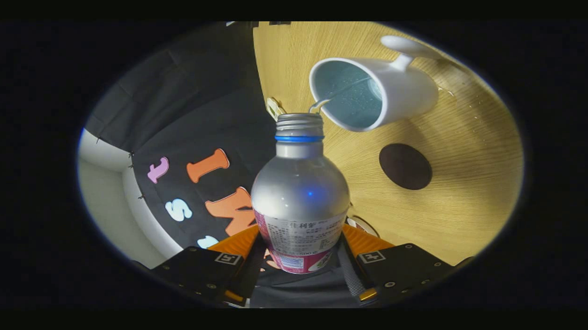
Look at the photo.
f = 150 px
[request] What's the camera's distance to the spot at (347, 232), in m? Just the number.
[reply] 0.108
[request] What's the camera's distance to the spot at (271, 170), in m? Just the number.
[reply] 0.085
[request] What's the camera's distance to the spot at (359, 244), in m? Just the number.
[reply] 0.087
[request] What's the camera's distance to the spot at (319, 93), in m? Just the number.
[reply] 0.099
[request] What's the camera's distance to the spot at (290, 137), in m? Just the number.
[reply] 0.081
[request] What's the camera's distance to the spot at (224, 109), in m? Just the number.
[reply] 0.623
